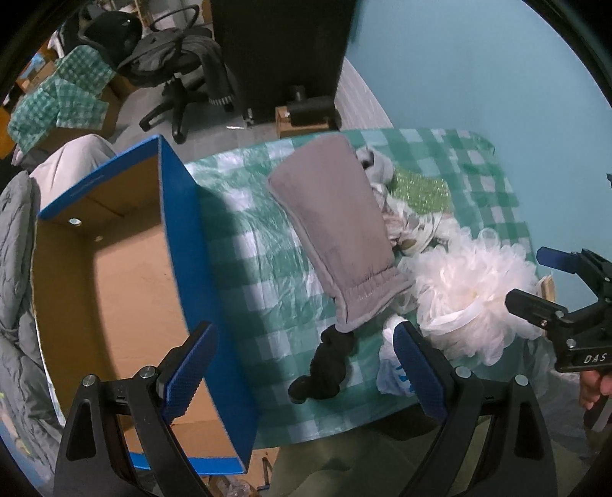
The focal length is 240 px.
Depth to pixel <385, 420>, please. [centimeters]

23.9

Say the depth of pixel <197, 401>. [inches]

9.0

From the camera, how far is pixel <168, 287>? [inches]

9.9

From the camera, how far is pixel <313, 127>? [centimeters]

101.6

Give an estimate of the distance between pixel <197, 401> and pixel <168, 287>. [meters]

0.148

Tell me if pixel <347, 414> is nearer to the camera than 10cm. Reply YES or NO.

NO

